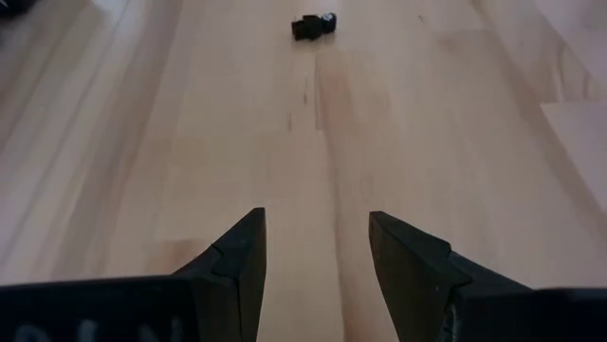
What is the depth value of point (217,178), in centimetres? That's 16.8 centimetres.
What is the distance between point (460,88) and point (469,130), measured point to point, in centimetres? About 3.5 centimetres, straight-line.
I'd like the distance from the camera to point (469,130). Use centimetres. That's 18.1 centimetres.
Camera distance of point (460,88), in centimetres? That's 19.9 centimetres.
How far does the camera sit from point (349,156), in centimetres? It's about 17.4 centimetres away.
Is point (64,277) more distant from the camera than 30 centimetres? no
